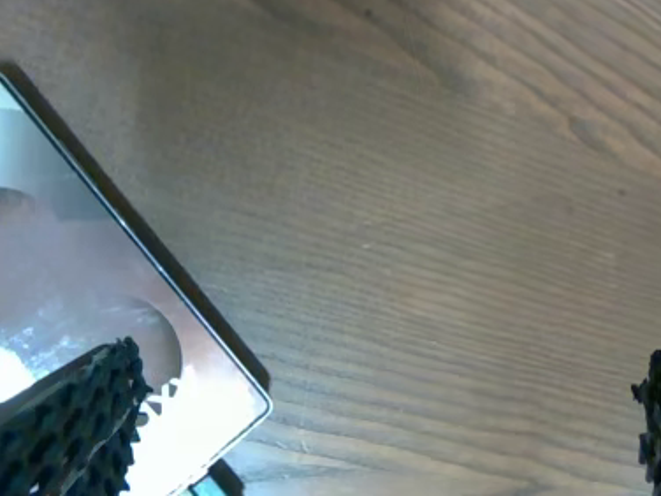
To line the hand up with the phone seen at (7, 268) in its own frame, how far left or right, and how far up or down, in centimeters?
left: 14.0 cm and down: 4.4 cm
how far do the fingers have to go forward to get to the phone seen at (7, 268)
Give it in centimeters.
9.5 cm
